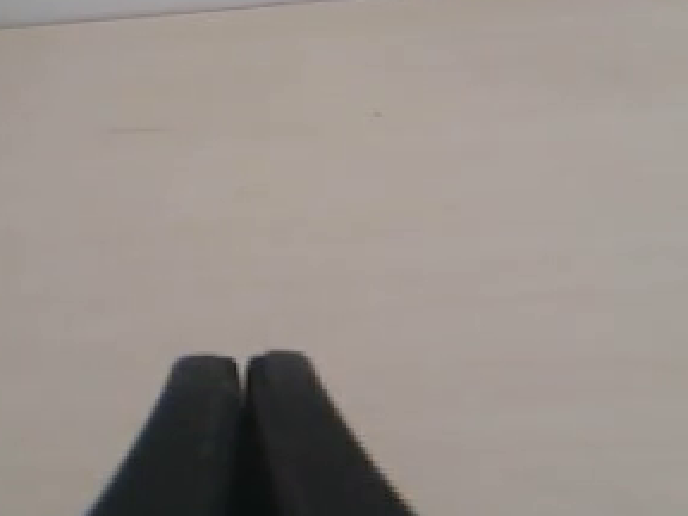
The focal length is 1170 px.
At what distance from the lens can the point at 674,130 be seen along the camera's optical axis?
0.565 m

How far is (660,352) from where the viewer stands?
17.35 inches

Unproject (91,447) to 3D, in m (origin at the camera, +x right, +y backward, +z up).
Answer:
(-0.085, -0.402, -0.064)

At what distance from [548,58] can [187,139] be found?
19.9 centimetres

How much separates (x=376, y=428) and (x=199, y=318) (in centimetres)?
8.7

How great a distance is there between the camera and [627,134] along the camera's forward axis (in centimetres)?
56.2

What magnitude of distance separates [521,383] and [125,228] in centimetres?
18.4

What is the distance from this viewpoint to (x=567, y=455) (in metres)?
0.401

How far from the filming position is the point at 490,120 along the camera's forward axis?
578 mm

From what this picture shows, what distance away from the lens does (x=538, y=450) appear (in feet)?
1.318

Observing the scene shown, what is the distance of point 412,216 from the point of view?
51.1cm

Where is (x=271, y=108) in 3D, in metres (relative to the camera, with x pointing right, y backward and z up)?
(-0.036, -0.592, 0.075)

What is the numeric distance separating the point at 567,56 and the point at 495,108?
0.228 ft

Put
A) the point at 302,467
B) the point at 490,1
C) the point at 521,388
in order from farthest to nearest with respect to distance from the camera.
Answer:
1. the point at 490,1
2. the point at 521,388
3. the point at 302,467

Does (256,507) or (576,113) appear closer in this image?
(256,507)

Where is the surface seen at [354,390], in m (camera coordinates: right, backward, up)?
(0.003, -0.424, -0.046)

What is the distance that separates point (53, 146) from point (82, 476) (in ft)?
0.725

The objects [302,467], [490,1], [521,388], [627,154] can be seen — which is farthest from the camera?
[490,1]

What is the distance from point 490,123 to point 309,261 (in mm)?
141

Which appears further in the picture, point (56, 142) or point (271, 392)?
point (56, 142)

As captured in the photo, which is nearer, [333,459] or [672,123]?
[333,459]

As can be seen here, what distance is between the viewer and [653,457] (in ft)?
1.312

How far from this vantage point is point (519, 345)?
17.46 inches
